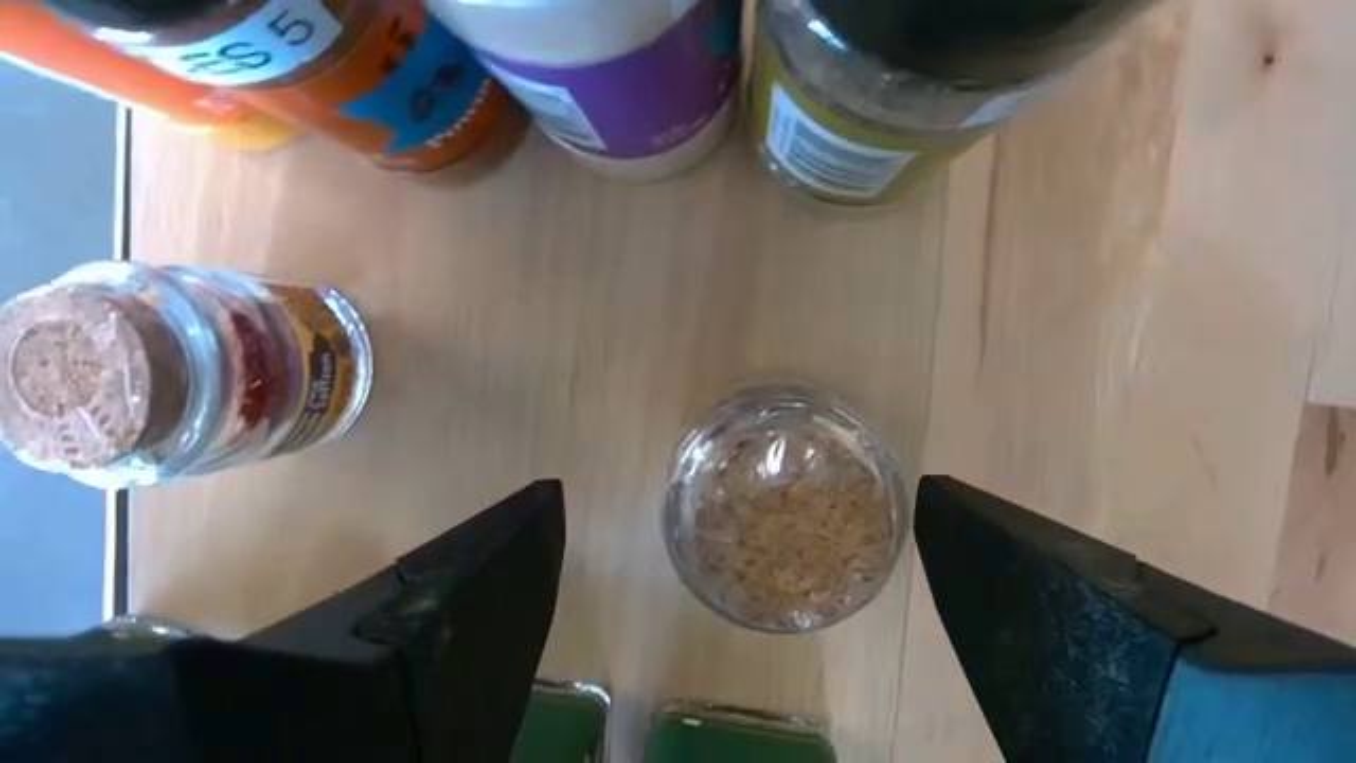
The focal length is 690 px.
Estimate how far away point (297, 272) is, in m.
0.162
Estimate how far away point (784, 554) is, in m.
0.098
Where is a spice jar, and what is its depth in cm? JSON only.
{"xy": [191, 369], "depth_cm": 10.8}
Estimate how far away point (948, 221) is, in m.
0.191
